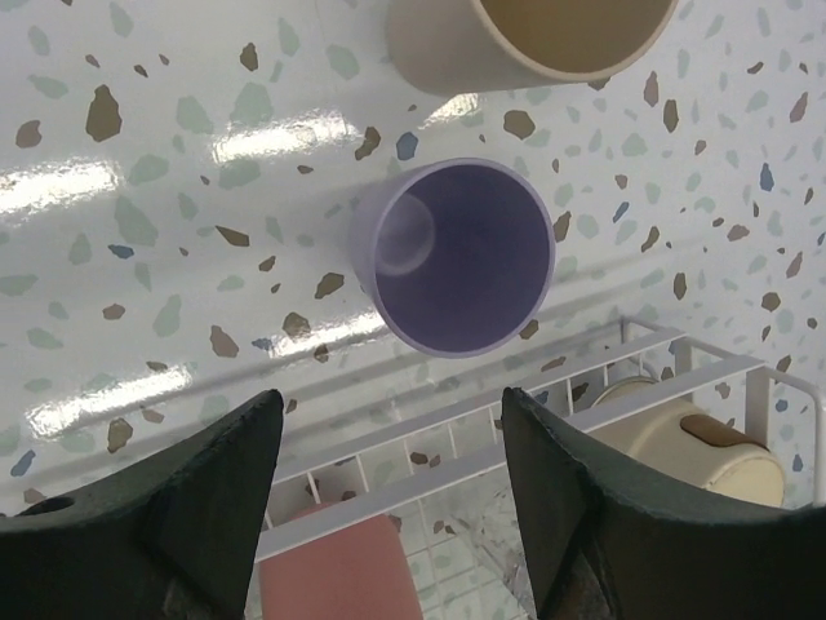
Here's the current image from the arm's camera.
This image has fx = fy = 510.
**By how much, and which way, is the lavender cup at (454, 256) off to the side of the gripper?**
Right 1 inch.

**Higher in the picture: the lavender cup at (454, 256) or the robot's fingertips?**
The lavender cup at (454, 256) is higher in the picture.

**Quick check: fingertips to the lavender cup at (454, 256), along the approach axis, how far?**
5 inches.

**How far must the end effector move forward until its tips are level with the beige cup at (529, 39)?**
7 inches.

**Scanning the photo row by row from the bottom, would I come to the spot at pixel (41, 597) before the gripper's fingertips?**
Yes.

